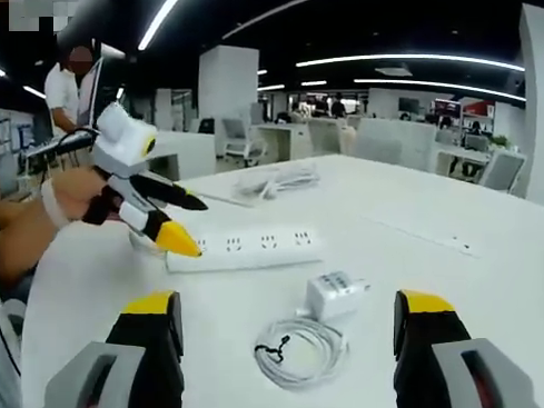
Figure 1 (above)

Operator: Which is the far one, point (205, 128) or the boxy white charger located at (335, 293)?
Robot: point (205, 128)
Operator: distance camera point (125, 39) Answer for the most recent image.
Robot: 292.2 centimeters
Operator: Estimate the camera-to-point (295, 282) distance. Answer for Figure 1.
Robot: 26.6 centimeters
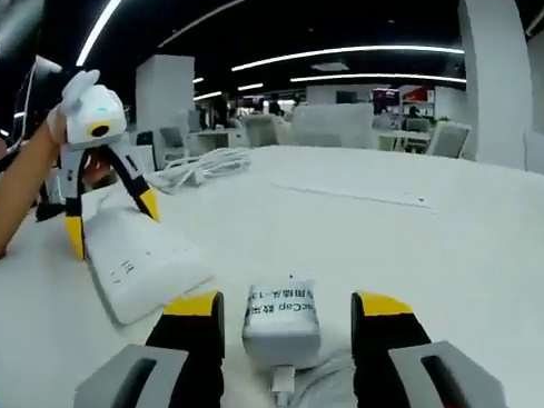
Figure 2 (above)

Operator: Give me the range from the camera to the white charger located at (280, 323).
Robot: 9.0 centimeters
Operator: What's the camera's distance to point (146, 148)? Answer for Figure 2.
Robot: 199.5 centimeters
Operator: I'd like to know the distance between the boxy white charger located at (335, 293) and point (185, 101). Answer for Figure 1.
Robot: 559.7 centimeters
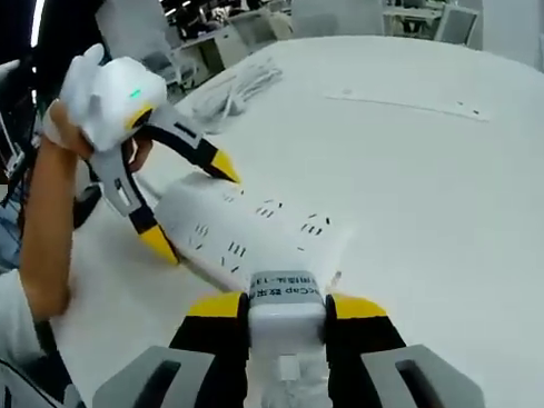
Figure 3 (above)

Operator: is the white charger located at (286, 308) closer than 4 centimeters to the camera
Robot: no
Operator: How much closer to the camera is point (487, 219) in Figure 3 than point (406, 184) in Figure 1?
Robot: 48.8 centimeters
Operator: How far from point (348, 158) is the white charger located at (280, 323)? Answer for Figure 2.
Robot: 64.5 centimeters
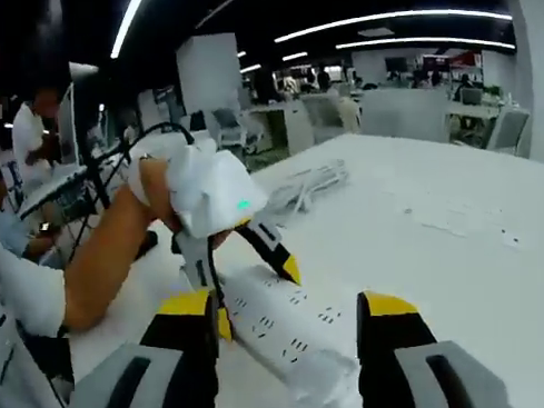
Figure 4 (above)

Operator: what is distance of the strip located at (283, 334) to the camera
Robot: 21.0 centimeters
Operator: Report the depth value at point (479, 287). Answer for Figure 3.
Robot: 12.3 centimeters
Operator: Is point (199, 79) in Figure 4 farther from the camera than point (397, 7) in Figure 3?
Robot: yes
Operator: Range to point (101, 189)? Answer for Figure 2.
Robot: 52.3 centimeters
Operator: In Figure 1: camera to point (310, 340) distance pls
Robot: 18.1 centimeters
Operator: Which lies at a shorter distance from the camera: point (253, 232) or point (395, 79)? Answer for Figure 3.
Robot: point (253, 232)
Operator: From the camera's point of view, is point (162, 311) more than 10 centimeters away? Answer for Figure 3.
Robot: yes
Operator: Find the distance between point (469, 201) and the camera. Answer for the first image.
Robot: 48.5 centimeters
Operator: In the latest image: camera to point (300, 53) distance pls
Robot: 453.7 centimeters
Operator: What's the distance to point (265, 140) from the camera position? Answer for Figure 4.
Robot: 334.2 centimeters
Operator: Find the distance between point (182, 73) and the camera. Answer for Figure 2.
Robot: 402.1 centimeters
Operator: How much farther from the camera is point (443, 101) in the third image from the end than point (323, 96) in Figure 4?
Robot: 181.0 centimeters
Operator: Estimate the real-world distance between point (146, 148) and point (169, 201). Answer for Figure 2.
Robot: 198.4 centimeters
